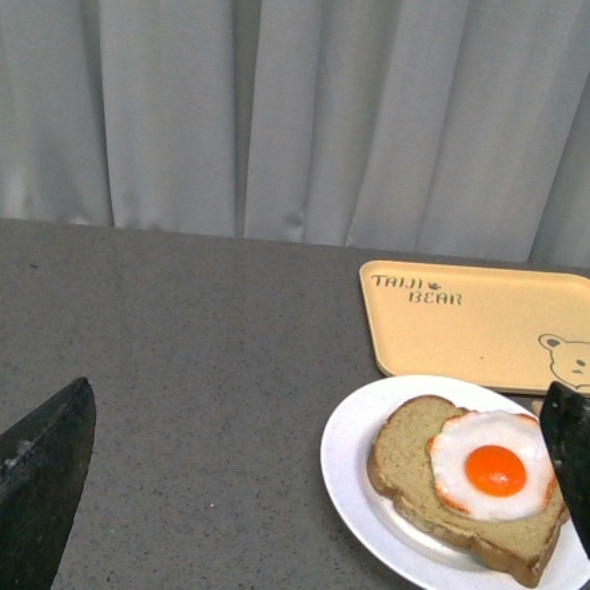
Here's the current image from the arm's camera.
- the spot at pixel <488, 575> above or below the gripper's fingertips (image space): below
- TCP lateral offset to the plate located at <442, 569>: right by 10.4 centimetres
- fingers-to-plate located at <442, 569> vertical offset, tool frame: down by 25.3 centimetres
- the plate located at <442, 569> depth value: 34.0 centimetres
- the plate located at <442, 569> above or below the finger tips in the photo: below
